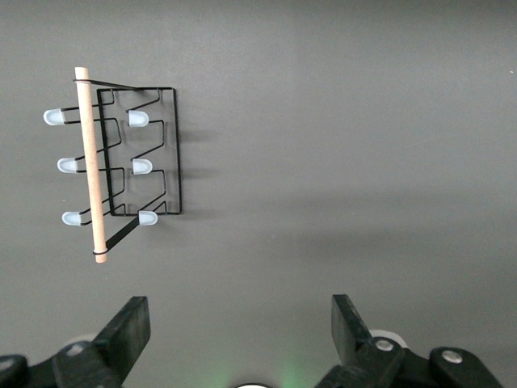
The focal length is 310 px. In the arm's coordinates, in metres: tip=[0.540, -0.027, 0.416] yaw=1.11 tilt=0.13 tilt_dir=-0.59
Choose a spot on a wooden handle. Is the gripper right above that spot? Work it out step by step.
Wooden handle: at (81, 72)
Where the gripper would land: (259, 182)
Error right in the picture ≈ -0.202 m
Error up in the picture ≈ 0.164 m
Picture right, in the arm's axes = (cos(yaw), sin(yaw)) = (cos(1.11), sin(1.11)) = (0.445, 0.896)
Picture up, in the arm's axes = (-sin(yaw), cos(yaw)) = (-0.896, 0.445)
Move = error right × picture right + error up × picture up = -0.202 × (0.445, 0.896) + 0.164 × (-0.896, 0.445) = (-0.237, -0.108) m
New position = tip + move = (0.540, -0.027) + (-0.237, -0.108) = (0.303, -0.135) m
Length of the move = √((-0.237)² + (-0.108)²) = 0.260 m
Lined up (within 0.02 m)? 0.260 ≥ 0.02, so no
